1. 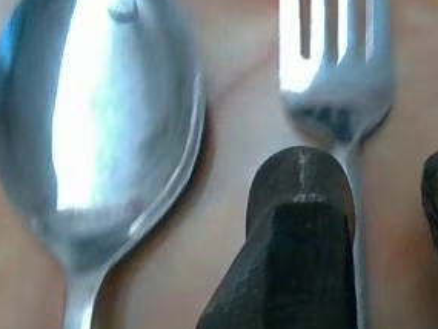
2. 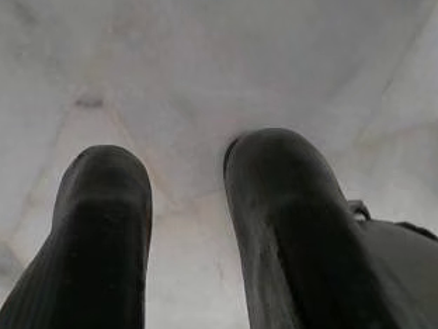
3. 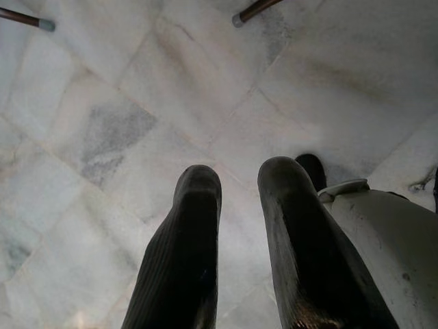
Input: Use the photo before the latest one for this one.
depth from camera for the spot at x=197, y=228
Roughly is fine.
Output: 68 cm
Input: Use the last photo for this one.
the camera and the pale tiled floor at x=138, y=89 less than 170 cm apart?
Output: Yes
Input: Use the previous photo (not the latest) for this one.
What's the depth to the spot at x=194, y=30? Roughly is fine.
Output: 64 cm
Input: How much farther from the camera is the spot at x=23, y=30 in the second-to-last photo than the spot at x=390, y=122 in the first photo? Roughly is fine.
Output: 53 cm
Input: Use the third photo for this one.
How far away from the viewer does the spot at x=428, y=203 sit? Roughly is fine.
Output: 61 cm
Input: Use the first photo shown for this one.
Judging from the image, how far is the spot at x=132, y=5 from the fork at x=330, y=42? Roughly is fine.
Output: 4 cm
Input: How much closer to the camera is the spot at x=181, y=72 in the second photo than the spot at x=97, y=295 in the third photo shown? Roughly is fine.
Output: 16 cm
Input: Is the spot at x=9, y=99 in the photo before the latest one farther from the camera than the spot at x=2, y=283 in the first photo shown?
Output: Yes
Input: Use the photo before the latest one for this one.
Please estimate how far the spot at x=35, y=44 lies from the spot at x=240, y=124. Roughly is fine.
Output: 26 cm
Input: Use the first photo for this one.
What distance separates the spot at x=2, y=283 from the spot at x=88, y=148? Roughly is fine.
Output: 3 cm
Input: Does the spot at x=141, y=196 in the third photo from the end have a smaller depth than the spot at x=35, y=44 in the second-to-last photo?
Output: Yes
